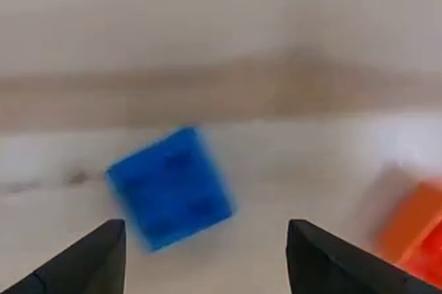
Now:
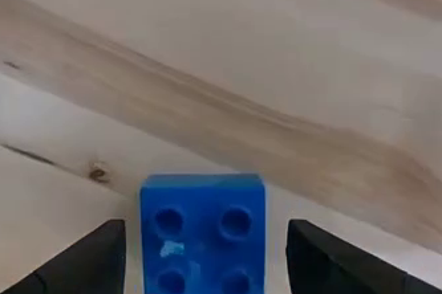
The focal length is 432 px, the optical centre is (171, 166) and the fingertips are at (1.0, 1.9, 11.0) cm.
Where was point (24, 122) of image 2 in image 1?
[10, 165]
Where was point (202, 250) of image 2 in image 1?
[170, 197]
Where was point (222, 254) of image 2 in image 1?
[181, 189]
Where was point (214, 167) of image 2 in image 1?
[158, 134]
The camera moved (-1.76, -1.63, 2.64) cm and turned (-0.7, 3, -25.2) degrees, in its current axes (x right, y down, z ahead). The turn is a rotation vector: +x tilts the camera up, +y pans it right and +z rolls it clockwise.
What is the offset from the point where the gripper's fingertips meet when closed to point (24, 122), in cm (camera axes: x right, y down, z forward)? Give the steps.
Match in image 1: (10, 165)
Lens distortion: small
With the camera's turn undone = (10, 165) rotated by (0.7, -3, 25.2) degrees = (2, 85)
Shift in y = 85 − 122 = -37 px
Pixels from centre = 85 − 166 = -81 px
Depth = (focal length × move down − pixels from centre × move ahead) / shift = (432 × (-1.63) − (-81) × 2.64) / (-37) = (-704.16 − (-213.84)) / (-37) = -490.32 / (-37) = 13.3 cm
Right of the camera = (x − centre x) × depth / focal length = (24 − 171) × 13.3 / 432 = -4.5 cm
Down from the camera = (y − centre y) × depth / focal length = (122 − 166) × 13.3 / 432 = -1.4 cm
From the fingertips = (right, down, depth) − fingertips = (-4.5, -1.4, 13.3) − (1.0, 1.9, 11.0) = (-5.5, -3.3, 2.3) cm
Between the fingers? no
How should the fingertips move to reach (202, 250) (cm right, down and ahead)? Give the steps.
Match in image 1: (170, 197)
Lens distortion: small
With the camera's turn undone = (170, 197) rotated by (0.7, -3, 25.2) degrees = (136, 184)
Shift in x = 136 − 202 = -66 px
Pixels from centre = 136 − 171 = -35 px
Depth = (focal length × move right − pixels from centre × move ahead) / shift = (432 × (-1.76) − (-35) × 2.64) / (-66) = (-760.32 − (-92.4)) / (-66) = -667.92 / (-66) = 10.1 cm
Right of the camera = (x − centre x) × depth / focal length = (202 − 171) × 10.1 / 432 = 0.7 cm
Down from the camera = (y − centre y) × depth / focal length = (250 − 166) × 10.1 / 432 = 2.0 cm
From the fingertips = (right, down, depth) − fingertips = (0.7, 2.0, 10.1) − (1.0, 1.9, 11.0) = (-0.3, 0.1, -0.9) cm
Between the fingers? yes
